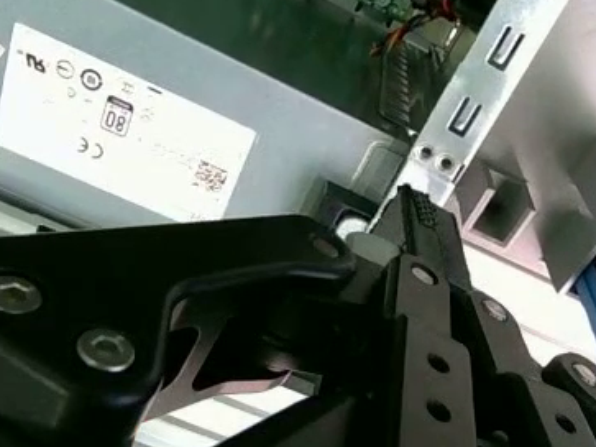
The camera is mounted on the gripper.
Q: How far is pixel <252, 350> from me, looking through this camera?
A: It's roughly 0.112 meters from the lens.
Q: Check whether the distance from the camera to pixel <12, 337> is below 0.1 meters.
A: Yes.
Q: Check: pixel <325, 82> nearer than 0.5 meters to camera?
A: Yes.
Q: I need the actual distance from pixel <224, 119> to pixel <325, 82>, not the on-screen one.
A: Roughly 0.037 meters.
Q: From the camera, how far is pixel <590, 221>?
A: About 0.355 meters from the camera.
